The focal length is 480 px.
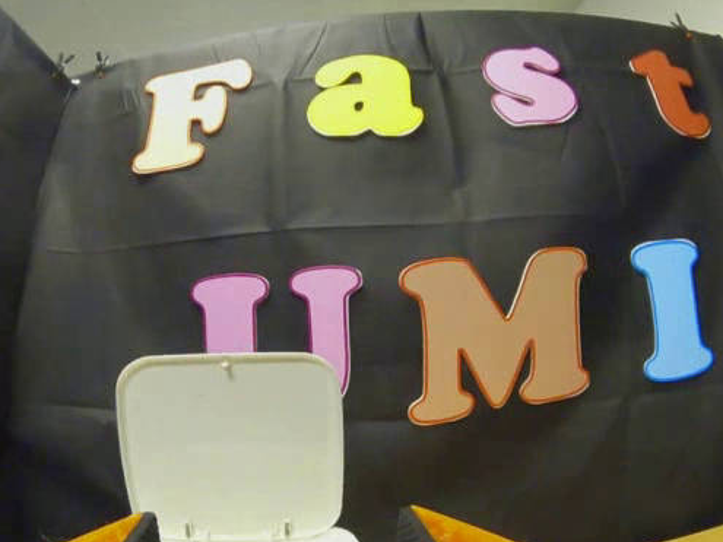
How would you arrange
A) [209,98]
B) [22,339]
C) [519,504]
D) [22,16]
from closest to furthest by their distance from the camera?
1. [519,504]
2. [22,339]
3. [209,98]
4. [22,16]

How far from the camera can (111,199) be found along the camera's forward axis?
837mm

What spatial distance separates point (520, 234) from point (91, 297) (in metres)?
0.795

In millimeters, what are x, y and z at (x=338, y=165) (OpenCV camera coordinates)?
(-38, -215, 813)

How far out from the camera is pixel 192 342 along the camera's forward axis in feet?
2.452

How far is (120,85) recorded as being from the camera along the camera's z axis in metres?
0.957

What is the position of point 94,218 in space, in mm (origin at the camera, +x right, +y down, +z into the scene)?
(-541, -130, 827)

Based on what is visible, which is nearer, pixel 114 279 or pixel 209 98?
pixel 114 279

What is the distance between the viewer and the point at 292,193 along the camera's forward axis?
79.9cm

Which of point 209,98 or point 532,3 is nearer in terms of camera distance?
point 209,98

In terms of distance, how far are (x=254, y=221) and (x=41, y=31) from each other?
2436mm

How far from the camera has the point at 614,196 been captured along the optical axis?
73.4 centimetres

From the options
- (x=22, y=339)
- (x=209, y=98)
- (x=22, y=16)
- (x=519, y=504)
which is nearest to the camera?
(x=519, y=504)

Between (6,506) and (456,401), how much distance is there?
88.9 cm

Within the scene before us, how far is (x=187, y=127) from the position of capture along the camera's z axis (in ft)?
2.885

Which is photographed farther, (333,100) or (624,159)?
(333,100)

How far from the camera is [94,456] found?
70.6cm

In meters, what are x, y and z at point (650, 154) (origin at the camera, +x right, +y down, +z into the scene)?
(0.570, -0.257, 0.742)

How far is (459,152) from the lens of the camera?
2.633ft

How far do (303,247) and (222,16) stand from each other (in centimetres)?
216.0

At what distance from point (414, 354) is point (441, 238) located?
214mm

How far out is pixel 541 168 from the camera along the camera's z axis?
769 mm

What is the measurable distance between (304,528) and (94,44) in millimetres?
2935
